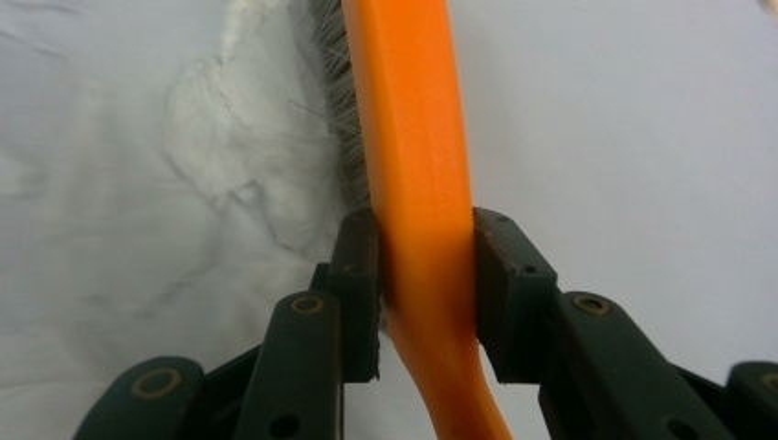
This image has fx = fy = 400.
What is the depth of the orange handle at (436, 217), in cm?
9.1
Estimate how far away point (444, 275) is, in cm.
9.0
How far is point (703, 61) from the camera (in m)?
0.204
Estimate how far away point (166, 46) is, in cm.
14.7
